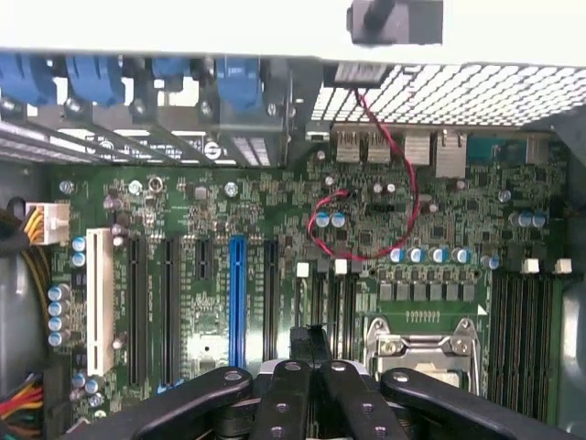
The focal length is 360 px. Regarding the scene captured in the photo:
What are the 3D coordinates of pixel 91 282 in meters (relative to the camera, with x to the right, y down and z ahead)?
(-0.115, 0.033, 0.204)

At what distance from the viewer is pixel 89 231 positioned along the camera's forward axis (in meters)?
0.205

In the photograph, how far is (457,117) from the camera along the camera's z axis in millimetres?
170

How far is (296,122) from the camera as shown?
185mm

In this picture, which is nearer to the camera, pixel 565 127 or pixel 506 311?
pixel 565 127

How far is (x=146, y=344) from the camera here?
8.72 inches

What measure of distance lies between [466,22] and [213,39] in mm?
51

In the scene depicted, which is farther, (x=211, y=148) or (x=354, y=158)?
(x=354, y=158)

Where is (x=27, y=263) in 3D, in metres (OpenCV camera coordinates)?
(-0.154, 0.023, 0.207)

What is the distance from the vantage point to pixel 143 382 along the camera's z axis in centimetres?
22.0

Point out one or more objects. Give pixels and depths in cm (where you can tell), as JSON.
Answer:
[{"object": "red wire", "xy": [416, 203]}, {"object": "motherboard", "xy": [276, 229], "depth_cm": 22.2}]

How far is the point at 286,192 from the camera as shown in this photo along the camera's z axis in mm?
222

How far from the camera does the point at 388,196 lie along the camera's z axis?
0.729 ft

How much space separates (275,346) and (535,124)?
0.621 ft

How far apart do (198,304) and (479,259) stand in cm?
17.8

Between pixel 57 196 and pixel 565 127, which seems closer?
pixel 565 127

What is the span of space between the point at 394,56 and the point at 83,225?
0.692 feet

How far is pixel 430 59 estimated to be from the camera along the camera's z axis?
7.3 cm
